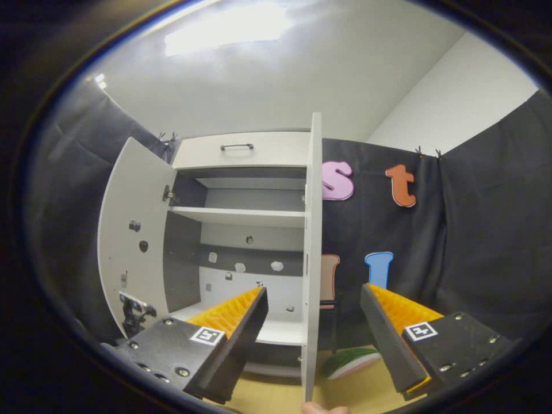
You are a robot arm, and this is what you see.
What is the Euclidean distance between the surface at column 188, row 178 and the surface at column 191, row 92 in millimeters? 1476
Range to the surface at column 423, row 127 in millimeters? 973
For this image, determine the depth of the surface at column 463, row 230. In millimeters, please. 547
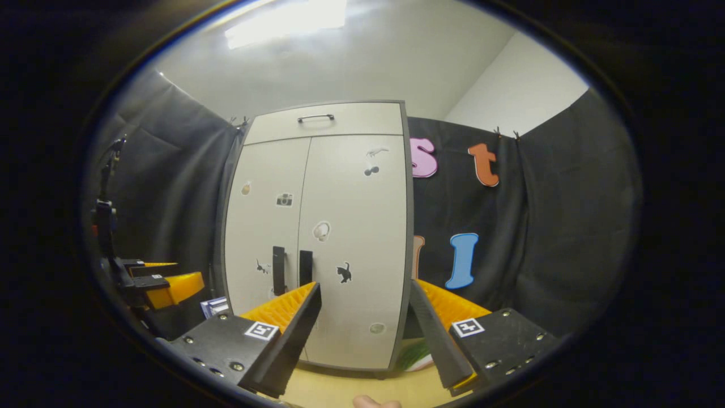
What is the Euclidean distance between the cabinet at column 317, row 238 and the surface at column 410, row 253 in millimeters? 221
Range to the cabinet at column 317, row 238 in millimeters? 412
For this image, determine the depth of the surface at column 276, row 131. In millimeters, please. 476
